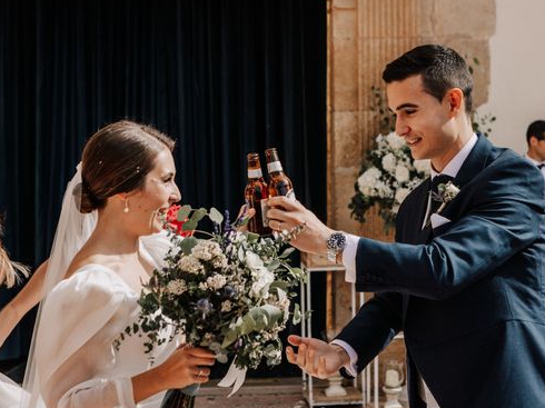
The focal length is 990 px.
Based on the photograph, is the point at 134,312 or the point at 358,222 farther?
the point at 358,222

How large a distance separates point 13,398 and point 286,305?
1.50 meters

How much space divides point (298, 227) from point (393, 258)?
28 cm

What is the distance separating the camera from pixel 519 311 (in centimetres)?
264

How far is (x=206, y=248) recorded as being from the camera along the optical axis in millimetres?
2566

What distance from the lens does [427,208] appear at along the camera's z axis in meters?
2.97

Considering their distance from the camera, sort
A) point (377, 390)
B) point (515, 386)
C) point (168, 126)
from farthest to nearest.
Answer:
point (168, 126) → point (377, 390) → point (515, 386)

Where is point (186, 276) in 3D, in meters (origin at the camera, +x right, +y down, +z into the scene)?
(-0.22, 0.19, 2.55)

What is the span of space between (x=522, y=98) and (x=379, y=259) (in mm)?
5298

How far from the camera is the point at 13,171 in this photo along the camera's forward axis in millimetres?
8217

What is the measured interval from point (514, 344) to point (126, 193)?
1152 millimetres

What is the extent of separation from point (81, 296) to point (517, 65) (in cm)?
559

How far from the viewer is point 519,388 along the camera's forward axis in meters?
2.59

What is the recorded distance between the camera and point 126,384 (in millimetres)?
2614

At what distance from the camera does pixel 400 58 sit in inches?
116

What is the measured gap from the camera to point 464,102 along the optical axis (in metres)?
2.90

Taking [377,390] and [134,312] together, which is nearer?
[134,312]

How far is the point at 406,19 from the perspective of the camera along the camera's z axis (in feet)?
23.9

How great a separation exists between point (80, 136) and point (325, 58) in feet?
7.08

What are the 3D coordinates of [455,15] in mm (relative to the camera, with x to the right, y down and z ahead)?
(1377, -1423, 7447)

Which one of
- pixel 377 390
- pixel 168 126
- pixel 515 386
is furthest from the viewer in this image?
pixel 168 126

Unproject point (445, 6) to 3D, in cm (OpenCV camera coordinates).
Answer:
(130, -149, 744)

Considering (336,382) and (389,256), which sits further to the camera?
(336,382)
